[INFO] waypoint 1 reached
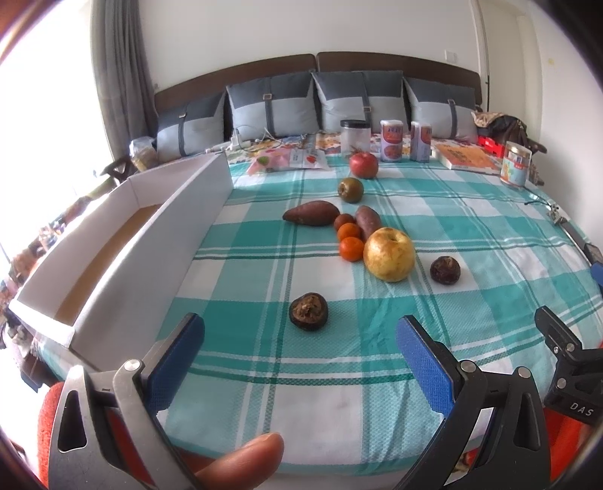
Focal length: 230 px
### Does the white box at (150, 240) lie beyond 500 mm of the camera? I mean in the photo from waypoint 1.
no

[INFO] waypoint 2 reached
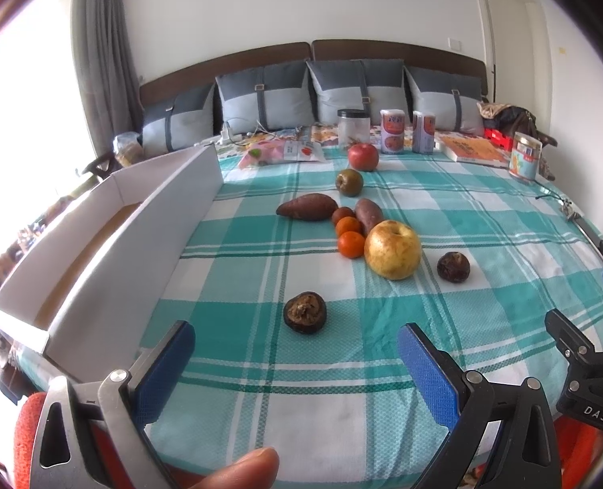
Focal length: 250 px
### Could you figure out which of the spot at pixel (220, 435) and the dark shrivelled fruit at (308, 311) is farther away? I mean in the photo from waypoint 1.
dark shrivelled fruit at (308, 311)

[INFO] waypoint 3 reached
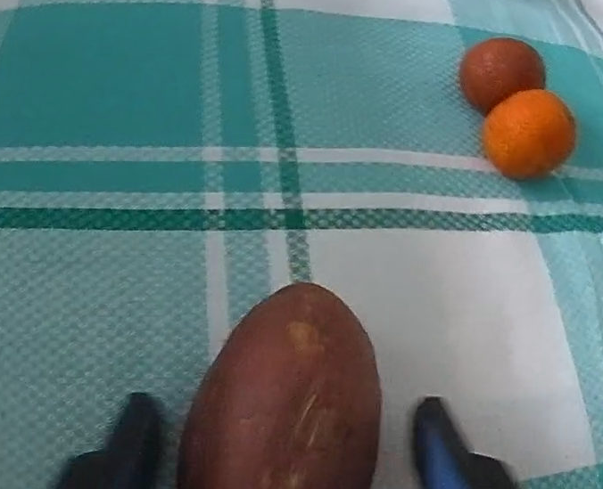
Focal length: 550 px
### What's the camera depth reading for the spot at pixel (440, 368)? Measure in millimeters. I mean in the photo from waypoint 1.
65

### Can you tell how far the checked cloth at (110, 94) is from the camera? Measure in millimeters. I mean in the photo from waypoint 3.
162

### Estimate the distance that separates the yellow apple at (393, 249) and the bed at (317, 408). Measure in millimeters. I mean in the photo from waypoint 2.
156

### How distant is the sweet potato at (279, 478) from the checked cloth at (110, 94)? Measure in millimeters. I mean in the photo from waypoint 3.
127

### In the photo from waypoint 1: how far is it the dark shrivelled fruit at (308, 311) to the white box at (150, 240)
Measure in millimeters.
195

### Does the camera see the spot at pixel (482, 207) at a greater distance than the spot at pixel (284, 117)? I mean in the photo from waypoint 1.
no

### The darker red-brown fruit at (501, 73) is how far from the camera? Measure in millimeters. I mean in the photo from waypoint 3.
166

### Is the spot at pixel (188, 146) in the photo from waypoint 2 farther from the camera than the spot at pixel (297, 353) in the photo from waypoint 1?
yes

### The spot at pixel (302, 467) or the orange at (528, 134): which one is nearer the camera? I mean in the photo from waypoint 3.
spot at pixel (302, 467)

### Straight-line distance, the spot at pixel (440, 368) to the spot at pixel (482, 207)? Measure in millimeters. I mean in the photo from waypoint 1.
459

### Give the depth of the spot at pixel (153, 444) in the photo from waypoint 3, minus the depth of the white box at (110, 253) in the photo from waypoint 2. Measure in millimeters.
-78

